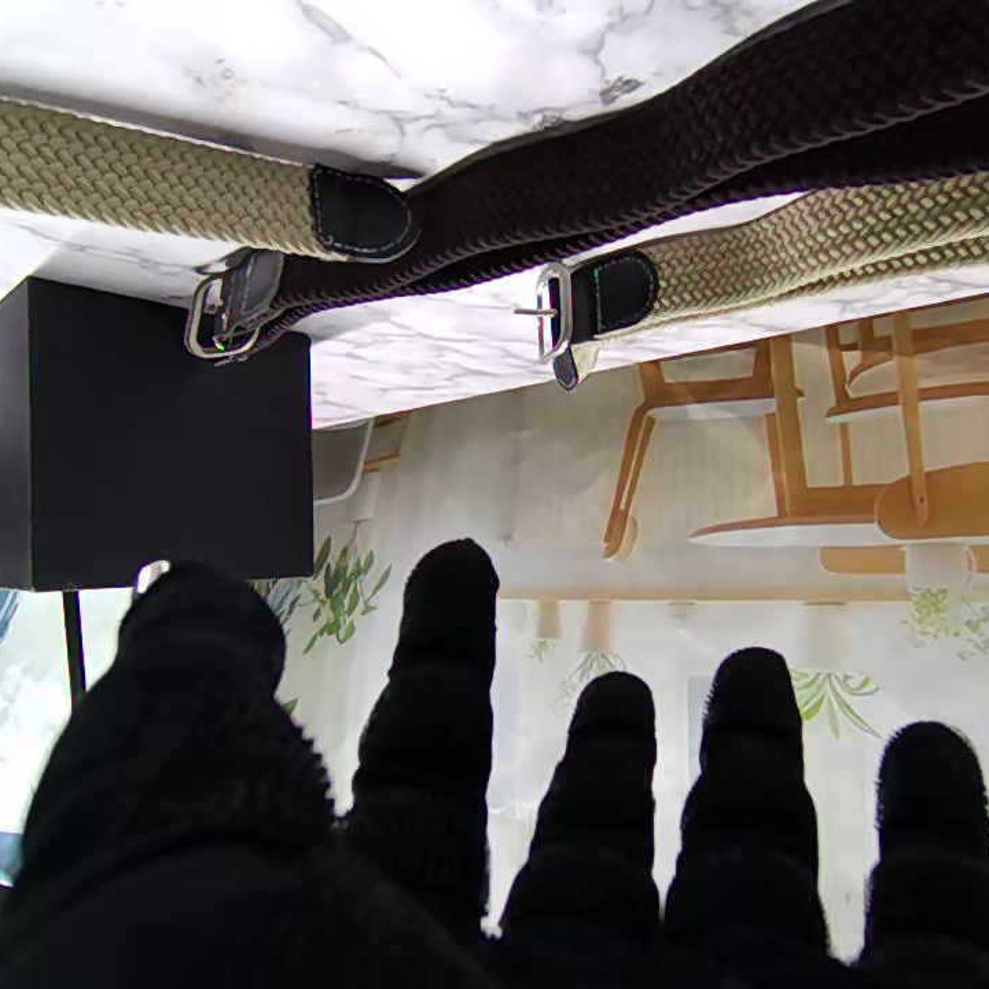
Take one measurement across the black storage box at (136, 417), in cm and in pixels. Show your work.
Physical span ≈ 13.3 cm
Endpoints: (134, 300), (140, 567)
Span in pixels = √((140 - 134)² + (567 - 300)²) = 267 px
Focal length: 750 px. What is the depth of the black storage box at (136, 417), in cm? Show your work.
Distance from the camera = focal length · physical span / span in pixels = 750 · 13.3 / 267 = 37.4 cm
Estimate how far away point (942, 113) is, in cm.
19.2
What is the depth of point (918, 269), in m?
0.284
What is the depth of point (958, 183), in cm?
23.7
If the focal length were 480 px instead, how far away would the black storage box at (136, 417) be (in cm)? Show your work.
Distance from the camera = focal length · physical span / span in pixels = 480 · 13.3 / 267 = 23.9 cm
